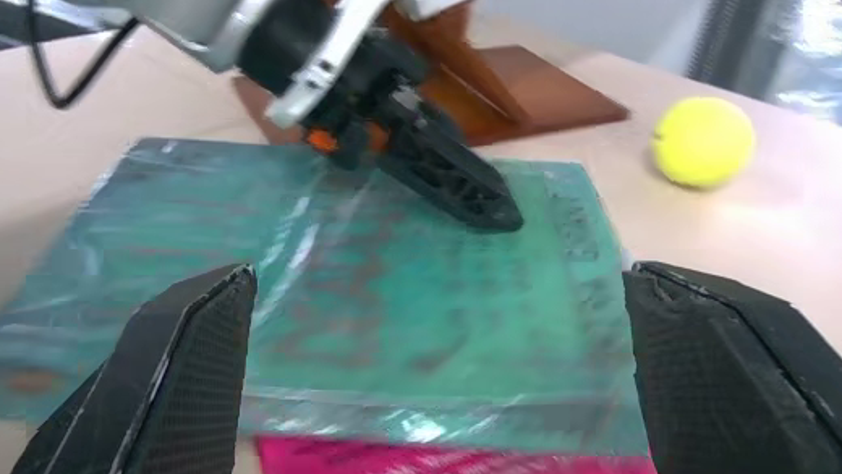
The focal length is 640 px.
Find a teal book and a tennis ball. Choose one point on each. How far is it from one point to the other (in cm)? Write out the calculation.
Teal book: pixel (408, 327), depth ~ 22.9 cm
Tennis ball: pixel (706, 135), depth ~ 39.9 cm
Difference in the image plane ~ 21.5 cm
Depth difference = 39.9 - 22.9 = 17.0 cm
Straight-line distance = sqrt(difference in the image plane**2 + depth difference**2) = sqrt(21.5**2 + 17.0**2) = 27.4 cm
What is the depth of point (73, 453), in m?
0.061
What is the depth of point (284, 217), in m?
0.281
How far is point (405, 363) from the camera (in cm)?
21.5
